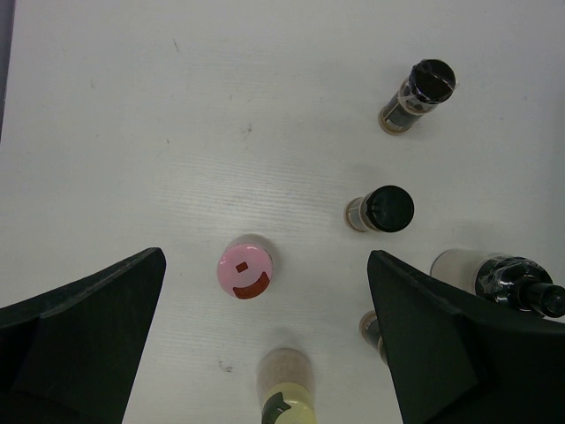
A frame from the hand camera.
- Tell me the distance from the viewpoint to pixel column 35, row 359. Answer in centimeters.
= 7.2
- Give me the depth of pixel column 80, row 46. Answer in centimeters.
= 40.2
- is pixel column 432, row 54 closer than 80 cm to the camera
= yes
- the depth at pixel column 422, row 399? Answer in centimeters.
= 9.5
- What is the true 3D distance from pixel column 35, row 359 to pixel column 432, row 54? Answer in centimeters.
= 46.8
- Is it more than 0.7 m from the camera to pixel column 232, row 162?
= no
